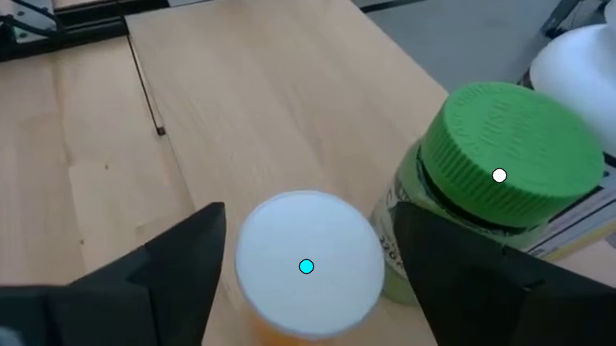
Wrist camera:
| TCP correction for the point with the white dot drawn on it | 0.047 m right / 0.020 m up |
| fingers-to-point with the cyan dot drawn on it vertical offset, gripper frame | 0.009 m down |
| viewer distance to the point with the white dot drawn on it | 0.089 m |
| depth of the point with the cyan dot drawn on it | 0.100 m |
